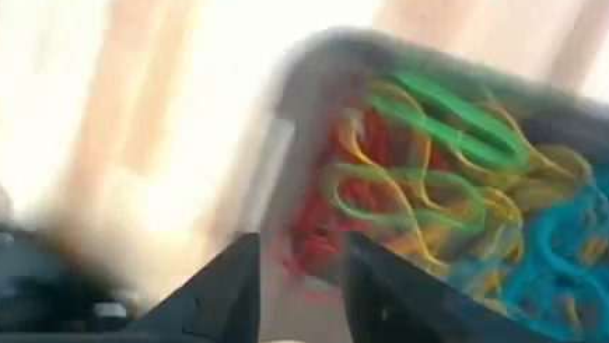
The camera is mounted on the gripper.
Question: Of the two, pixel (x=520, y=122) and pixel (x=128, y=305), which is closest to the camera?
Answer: pixel (x=520, y=122)

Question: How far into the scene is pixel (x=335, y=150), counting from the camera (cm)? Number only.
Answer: 24.0

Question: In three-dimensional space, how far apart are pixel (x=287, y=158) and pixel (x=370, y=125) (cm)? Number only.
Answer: 4.8

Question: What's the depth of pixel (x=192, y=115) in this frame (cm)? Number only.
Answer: 25.7

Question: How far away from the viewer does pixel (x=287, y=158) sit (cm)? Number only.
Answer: 24.8

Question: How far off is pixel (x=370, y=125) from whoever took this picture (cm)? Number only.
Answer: 23.4

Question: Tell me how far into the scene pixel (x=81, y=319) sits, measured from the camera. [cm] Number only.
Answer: 26.9

